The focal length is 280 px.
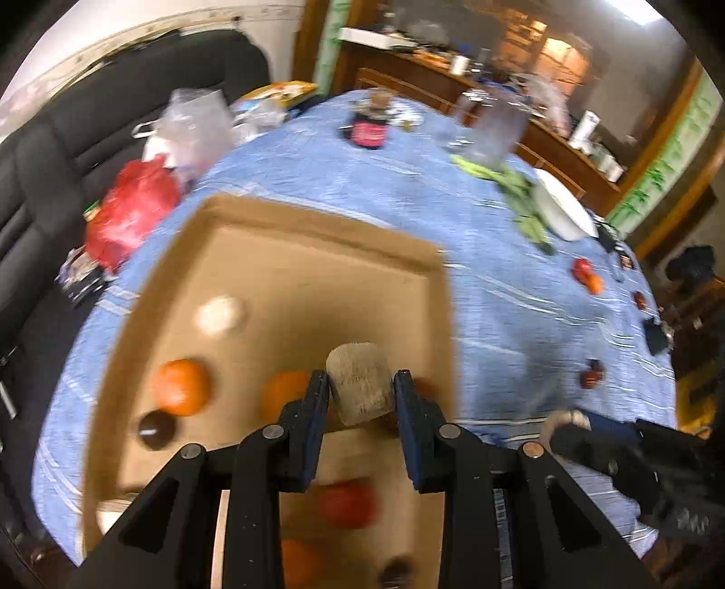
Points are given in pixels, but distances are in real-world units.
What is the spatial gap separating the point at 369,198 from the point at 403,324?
0.499 ft

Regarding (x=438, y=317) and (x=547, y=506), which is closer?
(x=547, y=506)

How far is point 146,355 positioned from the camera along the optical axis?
144 millimetres

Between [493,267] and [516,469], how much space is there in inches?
10.39

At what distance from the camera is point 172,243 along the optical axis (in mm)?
162

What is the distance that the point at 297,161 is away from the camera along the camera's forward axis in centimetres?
28.3

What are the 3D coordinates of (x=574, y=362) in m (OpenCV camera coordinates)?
(0.246, 0.066, 0.247)

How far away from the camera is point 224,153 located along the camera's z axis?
562mm

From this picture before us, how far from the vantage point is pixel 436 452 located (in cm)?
7.3

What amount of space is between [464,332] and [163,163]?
2.183 feet

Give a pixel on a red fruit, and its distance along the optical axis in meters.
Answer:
[346,503], 0.121 meters

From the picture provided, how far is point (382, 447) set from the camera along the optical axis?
6.47 inches

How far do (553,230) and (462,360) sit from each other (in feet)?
1.057

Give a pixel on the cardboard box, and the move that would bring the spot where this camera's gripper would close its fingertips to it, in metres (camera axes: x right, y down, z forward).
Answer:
[317, 272], offset (-0.035, -0.062, 0.093)

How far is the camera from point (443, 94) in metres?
0.744

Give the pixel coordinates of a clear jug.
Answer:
(496, 131)

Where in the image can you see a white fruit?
[219, 315]

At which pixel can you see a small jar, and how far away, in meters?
[369, 131], 0.331 meters

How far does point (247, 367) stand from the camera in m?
0.169

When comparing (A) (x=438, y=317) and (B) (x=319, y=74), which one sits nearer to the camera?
(A) (x=438, y=317)

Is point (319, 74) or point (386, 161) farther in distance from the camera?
point (319, 74)

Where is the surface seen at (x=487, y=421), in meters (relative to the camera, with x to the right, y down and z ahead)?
(0.100, 0.092, 0.191)
